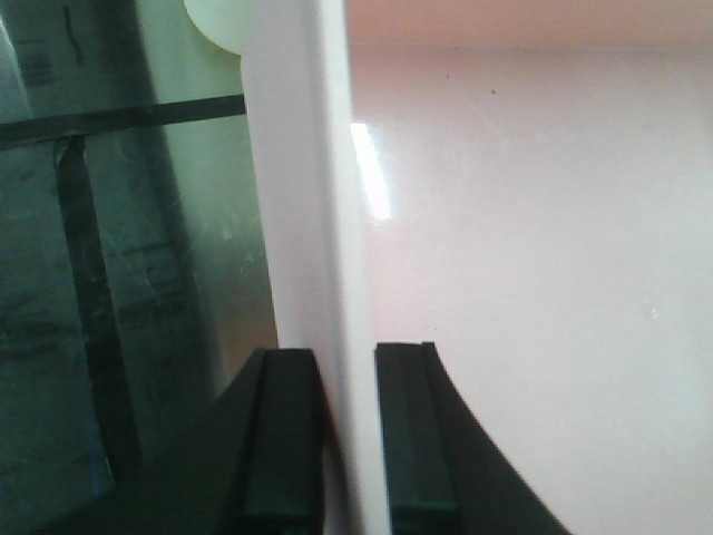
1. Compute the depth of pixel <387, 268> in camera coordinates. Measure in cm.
20.0
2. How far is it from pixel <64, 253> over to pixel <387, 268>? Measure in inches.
7.6
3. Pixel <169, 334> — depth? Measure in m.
0.290
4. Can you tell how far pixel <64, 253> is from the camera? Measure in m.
0.299
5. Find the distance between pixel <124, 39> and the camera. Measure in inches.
14.9
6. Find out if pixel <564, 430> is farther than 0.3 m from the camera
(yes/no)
No.
